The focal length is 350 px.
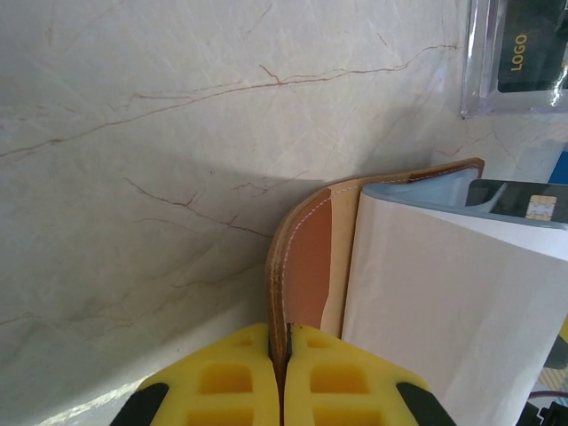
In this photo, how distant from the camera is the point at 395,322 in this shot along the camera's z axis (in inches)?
5.04

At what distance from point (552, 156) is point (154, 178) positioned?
0.380 m

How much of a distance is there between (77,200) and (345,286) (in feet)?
0.339

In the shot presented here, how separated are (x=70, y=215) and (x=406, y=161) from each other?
12.6 centimetres

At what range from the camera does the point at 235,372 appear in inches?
2.73

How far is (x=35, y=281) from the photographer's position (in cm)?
6.8

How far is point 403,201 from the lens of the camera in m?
0.119

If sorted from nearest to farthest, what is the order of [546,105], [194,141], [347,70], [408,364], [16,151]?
[16,151] → [194,141] → [347,70] → [408,364] → [546,105]

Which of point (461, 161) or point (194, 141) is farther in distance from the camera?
point (461, 161)

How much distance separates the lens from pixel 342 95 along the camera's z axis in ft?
0.354

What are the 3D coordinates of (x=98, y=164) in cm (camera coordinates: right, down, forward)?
(-3.6, -1.0, 6.8)

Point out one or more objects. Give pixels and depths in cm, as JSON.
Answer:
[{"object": "card holder", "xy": [306, 257], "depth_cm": 12.0}]

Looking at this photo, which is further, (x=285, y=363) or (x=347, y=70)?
(x=347, y=70)

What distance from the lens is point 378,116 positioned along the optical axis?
0.124 m

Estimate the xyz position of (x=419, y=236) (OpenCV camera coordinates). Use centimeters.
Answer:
(4.7, 0.7, 11.6)

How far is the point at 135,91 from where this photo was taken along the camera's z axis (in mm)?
69

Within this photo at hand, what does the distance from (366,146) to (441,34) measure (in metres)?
0.056

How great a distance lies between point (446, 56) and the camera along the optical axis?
141mm
